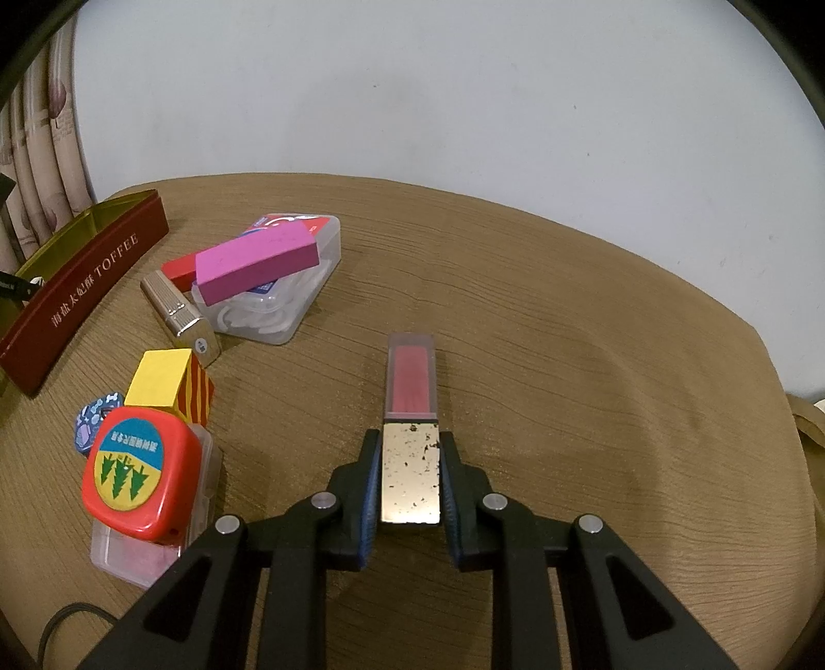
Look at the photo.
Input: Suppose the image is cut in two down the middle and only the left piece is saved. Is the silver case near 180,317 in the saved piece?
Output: Yes.
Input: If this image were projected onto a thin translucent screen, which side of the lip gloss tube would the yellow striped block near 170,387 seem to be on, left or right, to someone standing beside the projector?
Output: Left.
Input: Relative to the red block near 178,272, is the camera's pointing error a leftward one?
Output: No.
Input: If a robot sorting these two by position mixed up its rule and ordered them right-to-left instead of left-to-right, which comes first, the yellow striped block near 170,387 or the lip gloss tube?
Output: The lip gloss tube.
